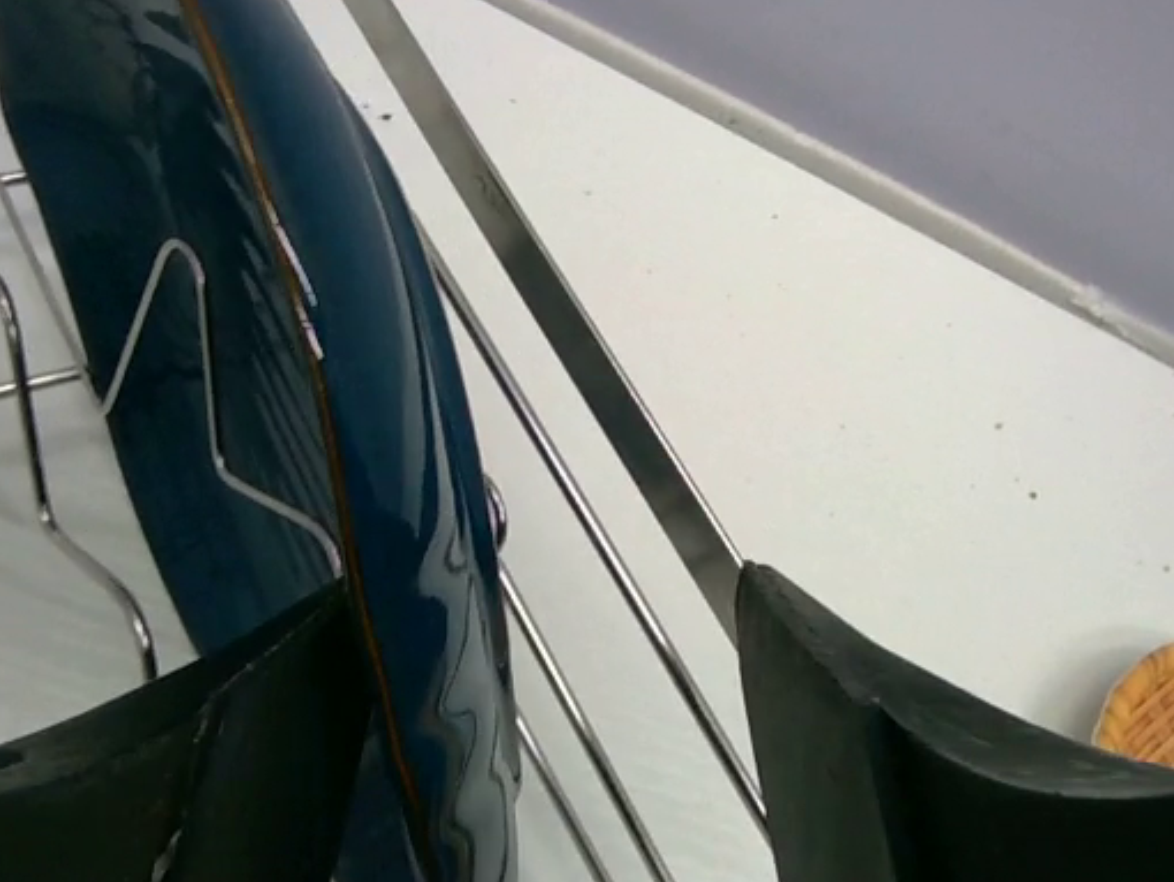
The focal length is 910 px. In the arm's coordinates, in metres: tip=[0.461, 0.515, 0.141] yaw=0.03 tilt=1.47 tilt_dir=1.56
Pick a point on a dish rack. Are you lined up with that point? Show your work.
Dish rack: pixel (684, 514)
Where the gripper would land if lowered straight down: (435, 759)
Offset right in the picture ~ 0.073 m
Offset up in the picture ~ 0.084 m
Picture right, in the arm's axes = (cos(yaw), sin(yaw)) = (cos(0.03), sin(0.03)) = (1.000, 0.030)
Picture up, in the arm's axes = (-sin(yaw), cos(yaw)) = (-0.030, 1.000)
Move = offset right * picture right + offset up * picture up = 0.073 * (1.000, 0.030) + 0.084 * (-0.030, 1.000) = (0.070, 0.086) m
Goal = tip + move = (0.461, 0.515) + (0.070, 0.086) = (0.531, 0.601) m
Distance to move = sqrt(0.070**2 + 0.086**2) = 0.111 m
Lined up (within 0.02 m)? 0.111 >= 0.02, so no
